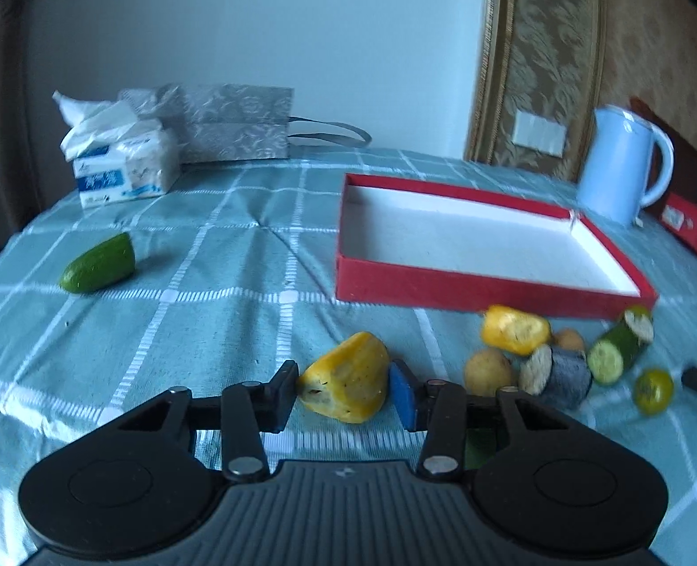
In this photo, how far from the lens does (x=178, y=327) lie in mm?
191

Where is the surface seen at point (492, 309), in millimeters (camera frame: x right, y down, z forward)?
(90, 16, 193)

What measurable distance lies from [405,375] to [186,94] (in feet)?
1.669

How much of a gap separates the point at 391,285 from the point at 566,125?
86.7 cm

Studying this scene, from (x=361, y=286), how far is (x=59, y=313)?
0.231 m

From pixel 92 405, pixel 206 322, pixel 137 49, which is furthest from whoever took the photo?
pixel 137 49

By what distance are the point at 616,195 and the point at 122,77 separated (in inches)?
45.51

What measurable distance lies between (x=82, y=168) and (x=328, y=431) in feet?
1.383

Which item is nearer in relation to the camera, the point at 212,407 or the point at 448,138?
the point at 212,407

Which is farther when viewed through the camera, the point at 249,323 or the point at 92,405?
the point at 249,323

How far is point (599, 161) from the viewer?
500 mm

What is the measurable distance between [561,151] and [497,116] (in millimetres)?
244

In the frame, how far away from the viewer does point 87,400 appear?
13.2cm

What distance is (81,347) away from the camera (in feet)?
0.528

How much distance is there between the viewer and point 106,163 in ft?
1.017

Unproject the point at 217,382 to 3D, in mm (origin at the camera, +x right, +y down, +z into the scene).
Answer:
(-68, 52, 160)

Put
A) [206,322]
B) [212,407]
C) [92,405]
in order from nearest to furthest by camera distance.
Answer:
1. [212,407]
2. [92,405]
3. [206,322]

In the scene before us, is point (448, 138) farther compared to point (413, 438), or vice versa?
point (448, 138)

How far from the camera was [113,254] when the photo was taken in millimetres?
204

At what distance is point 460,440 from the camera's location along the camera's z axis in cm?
6.8

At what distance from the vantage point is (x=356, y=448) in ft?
0.456

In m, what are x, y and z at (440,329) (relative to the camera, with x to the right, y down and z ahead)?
(0.061, 0.031, 0.215)

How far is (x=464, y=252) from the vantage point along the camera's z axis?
298 mm
